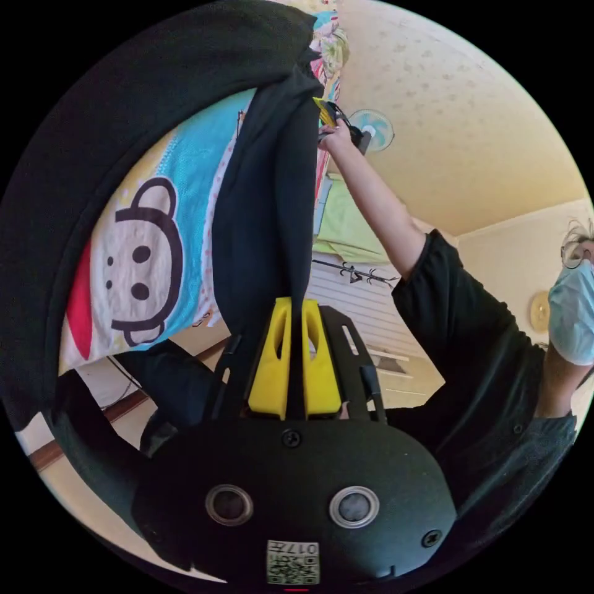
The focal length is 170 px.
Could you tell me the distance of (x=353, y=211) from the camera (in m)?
1.806

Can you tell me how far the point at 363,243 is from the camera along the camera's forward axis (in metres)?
1.907

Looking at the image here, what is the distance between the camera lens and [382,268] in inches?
84.10

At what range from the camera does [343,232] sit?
1881mm

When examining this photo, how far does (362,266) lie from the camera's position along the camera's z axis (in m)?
2.169

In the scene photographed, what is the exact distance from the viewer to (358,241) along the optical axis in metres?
1.903
